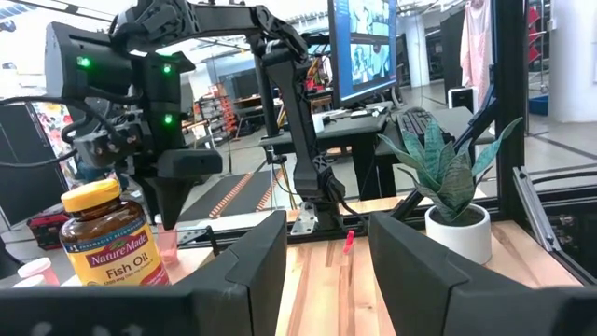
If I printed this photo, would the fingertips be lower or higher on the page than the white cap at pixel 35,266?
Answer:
higher
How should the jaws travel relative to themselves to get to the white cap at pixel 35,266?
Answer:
left 11.7 inches, then down 6.0 inches, then forward 6.7 inches
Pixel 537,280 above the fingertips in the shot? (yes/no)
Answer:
no
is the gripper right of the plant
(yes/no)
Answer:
no
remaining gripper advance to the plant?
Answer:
approximately 13.0 inches
